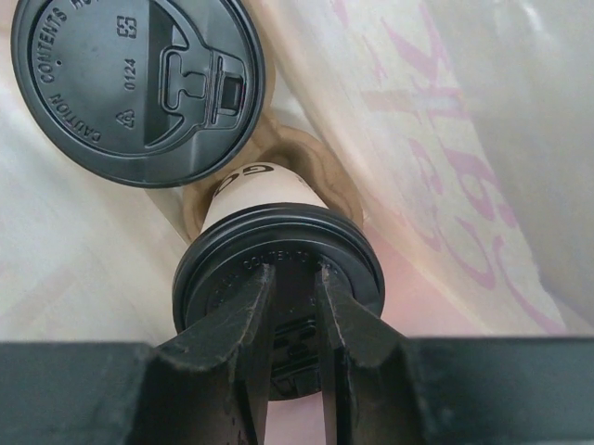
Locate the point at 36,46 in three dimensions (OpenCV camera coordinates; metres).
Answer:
(-0.090, -0.060, 0.139)

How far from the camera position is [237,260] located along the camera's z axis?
0.148 meters

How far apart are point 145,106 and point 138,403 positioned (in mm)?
142

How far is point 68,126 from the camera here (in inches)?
5.97

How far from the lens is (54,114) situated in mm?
149

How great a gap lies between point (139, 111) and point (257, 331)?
0.107m

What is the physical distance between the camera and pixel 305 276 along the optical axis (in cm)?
15.7

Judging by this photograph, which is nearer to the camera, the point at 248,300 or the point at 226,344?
the point at 226,344

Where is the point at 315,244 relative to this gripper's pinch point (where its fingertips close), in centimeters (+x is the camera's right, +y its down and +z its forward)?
(0.8, -1.2, 0.1)

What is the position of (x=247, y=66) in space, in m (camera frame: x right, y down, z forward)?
(-0.021, -0.065, 0.167)

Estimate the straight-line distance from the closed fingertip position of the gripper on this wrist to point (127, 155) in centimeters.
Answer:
8.4

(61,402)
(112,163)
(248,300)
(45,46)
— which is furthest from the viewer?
(112,163)

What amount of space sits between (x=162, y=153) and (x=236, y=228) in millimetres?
51

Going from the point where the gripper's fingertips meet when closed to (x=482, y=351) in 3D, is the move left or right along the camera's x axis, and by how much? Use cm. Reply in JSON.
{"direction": "right", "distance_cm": 1.7}

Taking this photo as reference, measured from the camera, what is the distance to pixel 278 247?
14.9 centimetres

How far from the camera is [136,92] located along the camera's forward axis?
0.152 m

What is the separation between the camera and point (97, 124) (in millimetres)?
154

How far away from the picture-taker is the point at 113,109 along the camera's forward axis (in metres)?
0.153

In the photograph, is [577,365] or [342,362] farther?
[342,362]

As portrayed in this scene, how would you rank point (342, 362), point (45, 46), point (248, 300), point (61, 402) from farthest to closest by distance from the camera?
point (45, 46)
point (248, 300)
point (342, 362)
point (61, 402)

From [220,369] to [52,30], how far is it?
0.141 m

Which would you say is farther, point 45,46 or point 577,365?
point 45,46

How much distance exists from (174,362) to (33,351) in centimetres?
1.3

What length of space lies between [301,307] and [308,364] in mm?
27

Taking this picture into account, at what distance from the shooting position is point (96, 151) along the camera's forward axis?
158 millimetres

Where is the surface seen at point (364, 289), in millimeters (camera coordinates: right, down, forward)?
(28, 28, 165)
